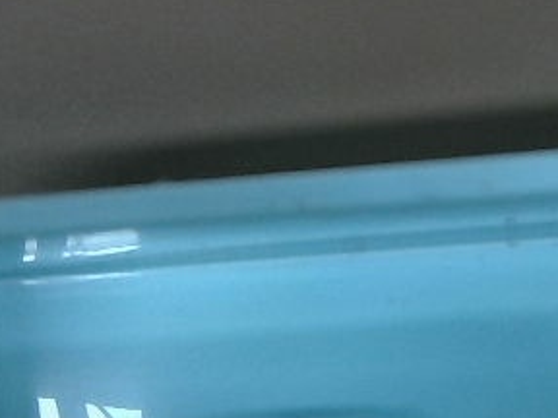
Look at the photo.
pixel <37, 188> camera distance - 21 cm
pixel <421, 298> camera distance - 19 cm
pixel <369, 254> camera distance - 19 cm
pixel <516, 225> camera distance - 18 cm
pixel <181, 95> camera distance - 21 cm
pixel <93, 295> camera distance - 21 cm
